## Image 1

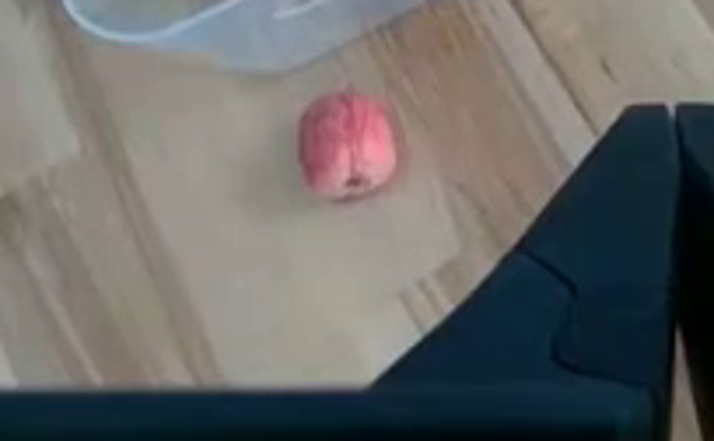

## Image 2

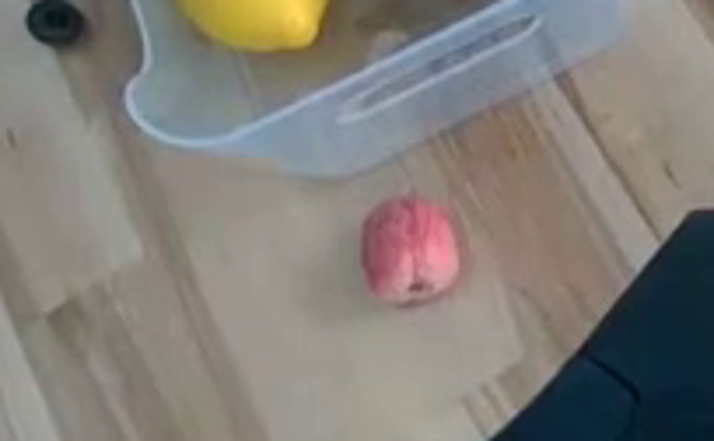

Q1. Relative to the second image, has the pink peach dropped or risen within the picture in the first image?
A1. Risen

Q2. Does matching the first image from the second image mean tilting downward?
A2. Yes

